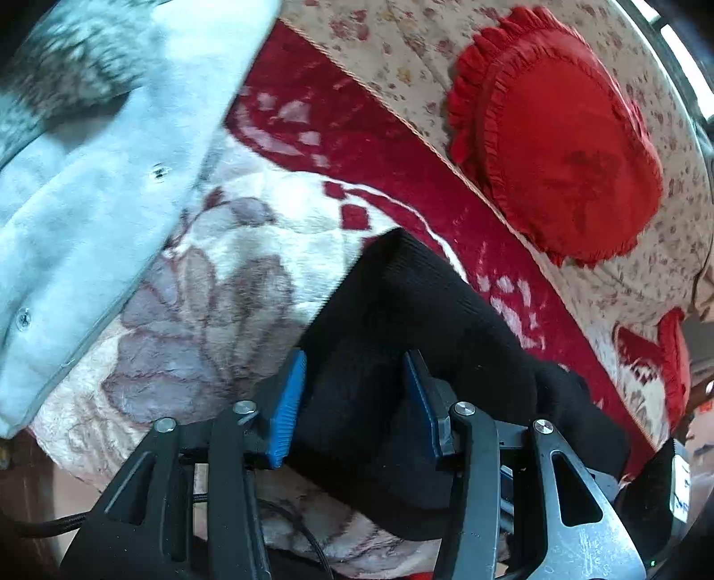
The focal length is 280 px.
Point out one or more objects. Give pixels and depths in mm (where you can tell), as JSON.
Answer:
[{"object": "floral sofa cover", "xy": [379, 45]}, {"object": "pale fleece jacket", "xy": [89, 188]}, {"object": "red heart-shaped cushion", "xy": [562, 147], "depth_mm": 226}, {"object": "black knit pants", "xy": [424, 339], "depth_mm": 115}]

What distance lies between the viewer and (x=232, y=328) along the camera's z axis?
0.134m

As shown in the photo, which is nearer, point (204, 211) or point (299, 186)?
point (204, 211)

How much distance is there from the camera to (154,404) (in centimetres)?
10.6

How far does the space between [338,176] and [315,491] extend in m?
0.210

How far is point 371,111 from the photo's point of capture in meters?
0.214

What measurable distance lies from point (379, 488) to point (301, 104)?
0.270 m

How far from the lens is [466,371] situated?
0.375 feet

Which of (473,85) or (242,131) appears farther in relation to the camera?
(473,85)

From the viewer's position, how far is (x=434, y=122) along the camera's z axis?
0.337m

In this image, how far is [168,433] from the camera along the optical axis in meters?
0.061

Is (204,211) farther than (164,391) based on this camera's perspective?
Yes

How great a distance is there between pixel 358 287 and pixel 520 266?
20.3 centimetres

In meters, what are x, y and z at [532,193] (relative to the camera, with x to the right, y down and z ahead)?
(0.237, -0.130, 0.291)

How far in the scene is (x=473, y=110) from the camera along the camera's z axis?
10.84 inches

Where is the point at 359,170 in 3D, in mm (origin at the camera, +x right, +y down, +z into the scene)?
(5, -98, 205)

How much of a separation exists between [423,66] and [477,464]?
1.420 feet

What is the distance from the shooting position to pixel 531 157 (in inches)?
10.09
